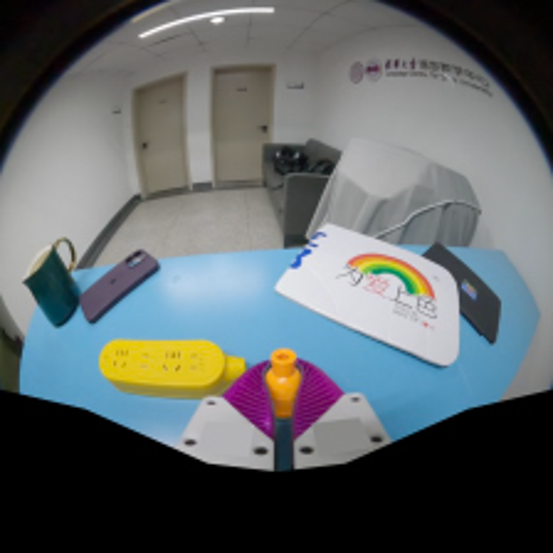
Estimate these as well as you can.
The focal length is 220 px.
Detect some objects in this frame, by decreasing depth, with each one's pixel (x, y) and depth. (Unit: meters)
1. beige door: [161, 151]; 2.649 m
2. beige door: [240, 97]; 2.345 m
3. black bag: [287, 161]; 2.240 m
4. black bag: [324, 166]; 1.842 m
5. gray sofa: [295, 198]; 1.529 m
6. gray fabric cover: [433, 203]; 0.579 m
7. purple smartphone: [137, 267]; 0.312 m
8. white rainbow board: [391, 295]; 0.287 m
9. yellow power strip: [159, 369]; 0.173 m

